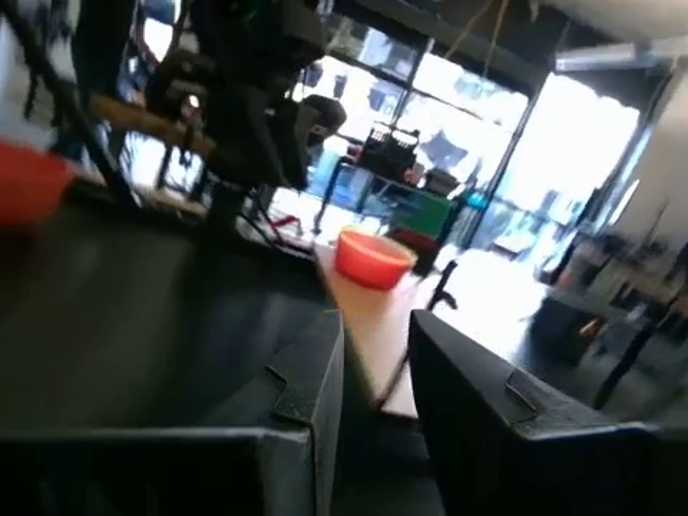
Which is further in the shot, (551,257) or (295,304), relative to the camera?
(551,257)

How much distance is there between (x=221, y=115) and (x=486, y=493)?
357 millimetres

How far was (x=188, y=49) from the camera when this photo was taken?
1.100ft

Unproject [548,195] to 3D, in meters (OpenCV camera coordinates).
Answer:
(1.895, -0.578, 4.342)

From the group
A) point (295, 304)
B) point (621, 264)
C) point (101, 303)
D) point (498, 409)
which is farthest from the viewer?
point (621, 264)

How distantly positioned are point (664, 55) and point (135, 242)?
4.54 metres

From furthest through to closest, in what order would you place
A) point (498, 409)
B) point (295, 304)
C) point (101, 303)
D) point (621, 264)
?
point (621, 264) > point (295, 304) > point (101, 303) > point (498, 409)

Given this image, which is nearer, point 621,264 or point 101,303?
point 101,303

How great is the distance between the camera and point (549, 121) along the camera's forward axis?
4.15 m

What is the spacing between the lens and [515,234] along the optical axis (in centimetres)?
432.7

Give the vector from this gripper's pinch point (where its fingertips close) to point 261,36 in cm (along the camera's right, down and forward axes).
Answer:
(-7.6, -19.8, 26.7)

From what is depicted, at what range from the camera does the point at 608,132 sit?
164.65 inches

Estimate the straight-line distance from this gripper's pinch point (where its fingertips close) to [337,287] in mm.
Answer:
490

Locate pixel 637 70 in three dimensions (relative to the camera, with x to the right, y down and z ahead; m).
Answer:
(2.529, -1.613, 4.017)

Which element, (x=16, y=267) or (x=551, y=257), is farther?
(x=551, y=257)

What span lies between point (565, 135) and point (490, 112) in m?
0.72

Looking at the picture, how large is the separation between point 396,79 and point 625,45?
6.487 feet

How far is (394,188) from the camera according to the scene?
336.3cm

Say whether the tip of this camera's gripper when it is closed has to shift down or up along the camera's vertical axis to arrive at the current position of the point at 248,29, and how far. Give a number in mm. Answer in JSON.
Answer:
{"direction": "up", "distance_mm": 205}

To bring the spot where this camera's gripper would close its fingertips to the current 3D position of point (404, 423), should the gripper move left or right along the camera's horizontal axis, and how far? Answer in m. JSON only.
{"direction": "right", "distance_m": 0.042}

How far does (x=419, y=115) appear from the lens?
13.095 ft

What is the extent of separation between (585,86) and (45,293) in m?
4.65

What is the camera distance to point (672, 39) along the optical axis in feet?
12.09

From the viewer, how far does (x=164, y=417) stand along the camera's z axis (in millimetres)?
326

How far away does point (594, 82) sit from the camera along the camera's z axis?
13.421 ft

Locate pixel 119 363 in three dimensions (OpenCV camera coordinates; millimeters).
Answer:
(-175, 82, 361)

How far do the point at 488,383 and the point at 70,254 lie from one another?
528 mm
